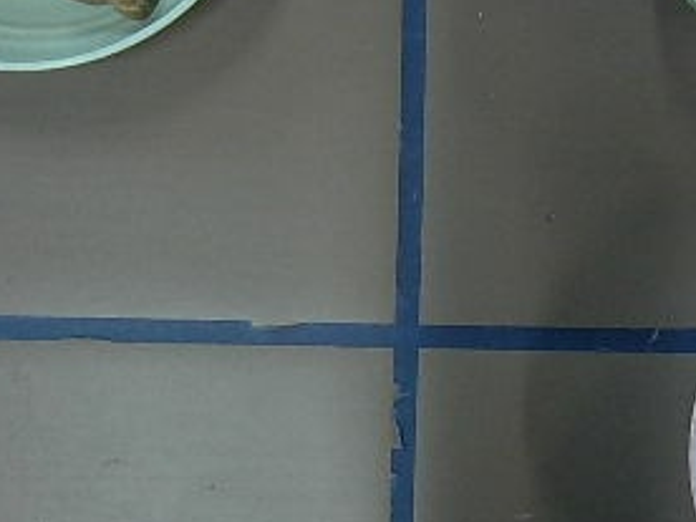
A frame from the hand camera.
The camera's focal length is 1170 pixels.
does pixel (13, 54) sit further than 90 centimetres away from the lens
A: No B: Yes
A: No
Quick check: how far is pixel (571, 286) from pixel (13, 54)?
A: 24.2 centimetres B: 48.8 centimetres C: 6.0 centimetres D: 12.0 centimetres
A: 24.2 centimetres
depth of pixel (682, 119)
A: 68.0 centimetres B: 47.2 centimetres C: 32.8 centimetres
B: 47.2 centimetres
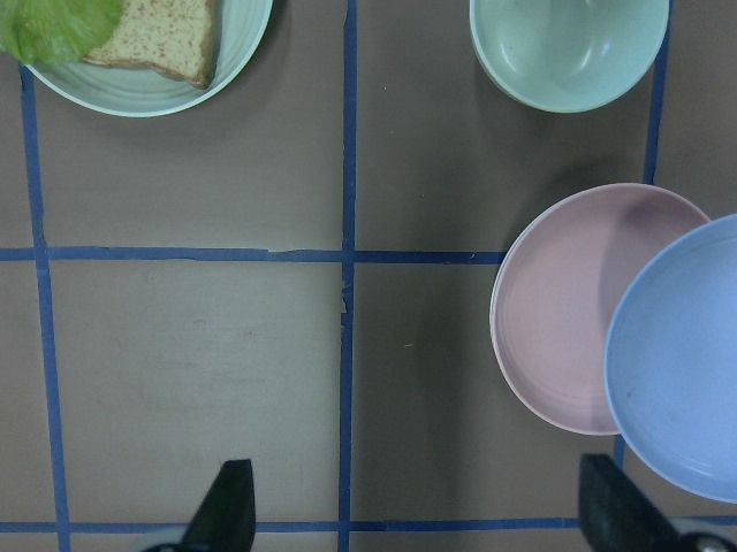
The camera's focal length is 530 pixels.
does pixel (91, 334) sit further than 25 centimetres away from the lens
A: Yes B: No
A: Yes
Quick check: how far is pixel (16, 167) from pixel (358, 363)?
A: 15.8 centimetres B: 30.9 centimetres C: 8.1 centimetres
B: 30.9 centimetres
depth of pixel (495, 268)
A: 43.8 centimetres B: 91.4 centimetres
A: 43.8 centimetres
